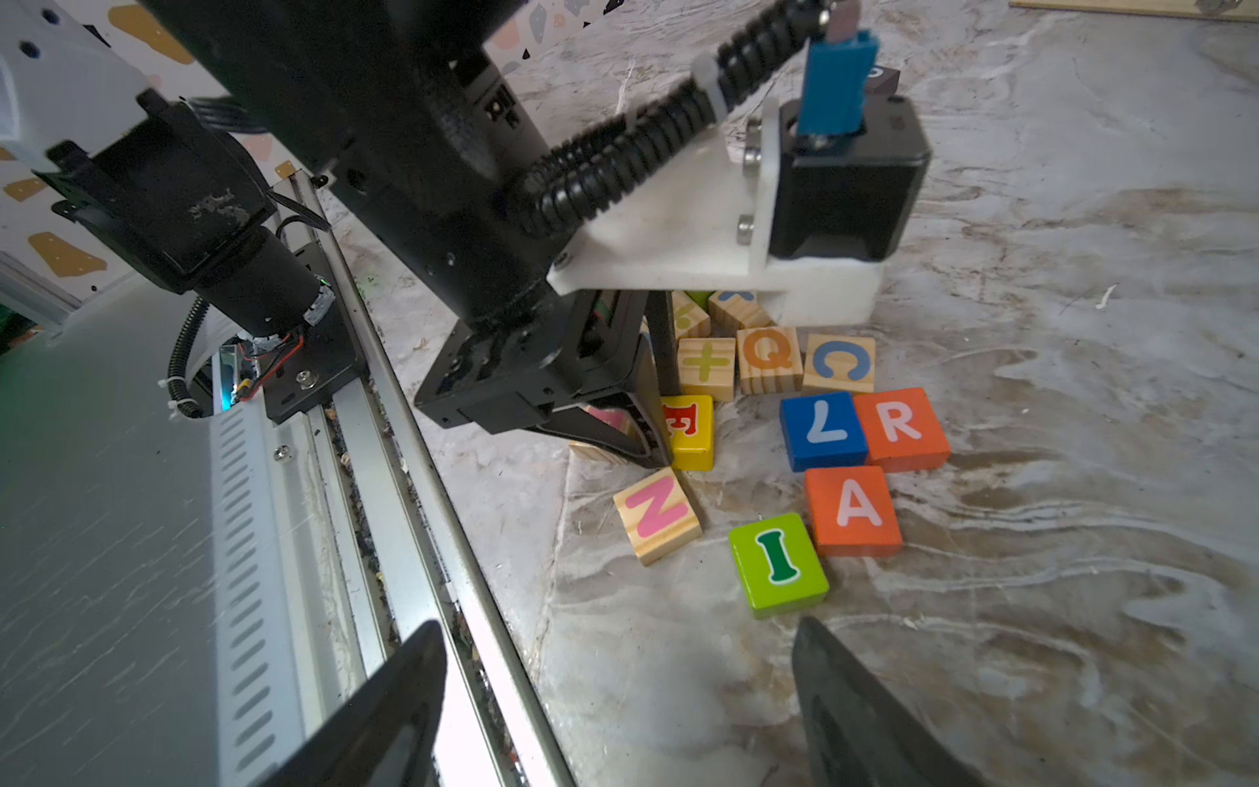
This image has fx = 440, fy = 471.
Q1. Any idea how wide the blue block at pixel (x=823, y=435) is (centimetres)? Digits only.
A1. 3.2

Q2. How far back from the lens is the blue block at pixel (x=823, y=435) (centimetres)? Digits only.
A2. 19.1

